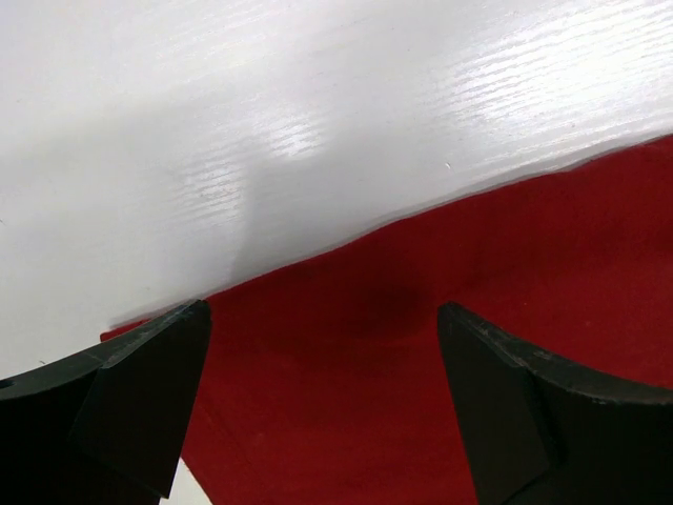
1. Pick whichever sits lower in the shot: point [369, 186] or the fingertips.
the fingertips
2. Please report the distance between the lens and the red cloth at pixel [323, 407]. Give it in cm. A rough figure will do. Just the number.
18
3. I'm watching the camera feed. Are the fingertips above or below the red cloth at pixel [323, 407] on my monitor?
above
